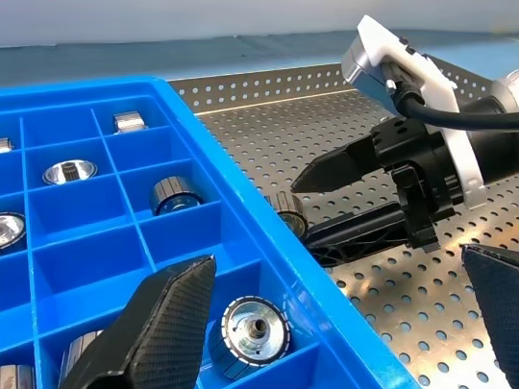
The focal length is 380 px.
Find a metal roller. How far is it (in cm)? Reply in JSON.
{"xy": [250, 337], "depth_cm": 18.4}
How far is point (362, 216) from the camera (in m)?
0.246
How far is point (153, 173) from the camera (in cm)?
24.8
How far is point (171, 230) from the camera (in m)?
0.224
